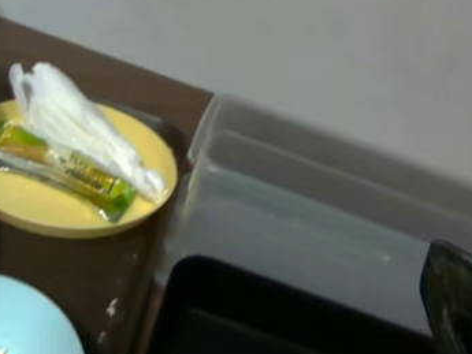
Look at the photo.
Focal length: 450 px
Query: Viewed in portrait after an anticlockwise quarter-turn, does the white napkin at <66, 119> lie toward the bottom or top?
(1) bottom
(2) top
Result: (1)
Query: If only the left half of the picture were blacked out, would the white napkin at <66, 119> be mostly blacked out too?
(1) yes
(2) no
Result: (1)
